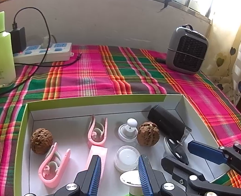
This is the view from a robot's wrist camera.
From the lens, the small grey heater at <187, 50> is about 14.0 inches away.
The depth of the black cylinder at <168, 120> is 7.3 inches.
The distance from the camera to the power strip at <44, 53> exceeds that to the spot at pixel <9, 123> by 5.6 inches.
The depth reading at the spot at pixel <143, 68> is 14.5 inches.
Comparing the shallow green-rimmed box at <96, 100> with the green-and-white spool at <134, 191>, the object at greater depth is the shallow green-rimmed box.
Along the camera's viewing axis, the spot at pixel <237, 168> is 4.3 inches out.
